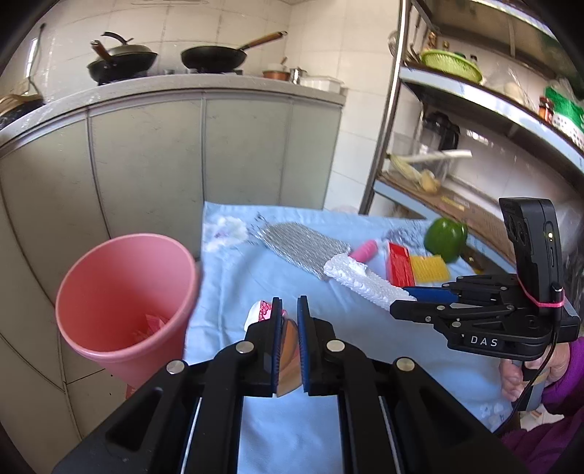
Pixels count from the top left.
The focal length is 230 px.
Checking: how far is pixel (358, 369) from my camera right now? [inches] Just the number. 2.4
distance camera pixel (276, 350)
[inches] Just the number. 3.1
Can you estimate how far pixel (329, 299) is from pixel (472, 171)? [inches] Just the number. 36.0
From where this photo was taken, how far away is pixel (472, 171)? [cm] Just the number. 68.0
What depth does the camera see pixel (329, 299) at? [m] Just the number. 0.281
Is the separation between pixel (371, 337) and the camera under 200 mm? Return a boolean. False
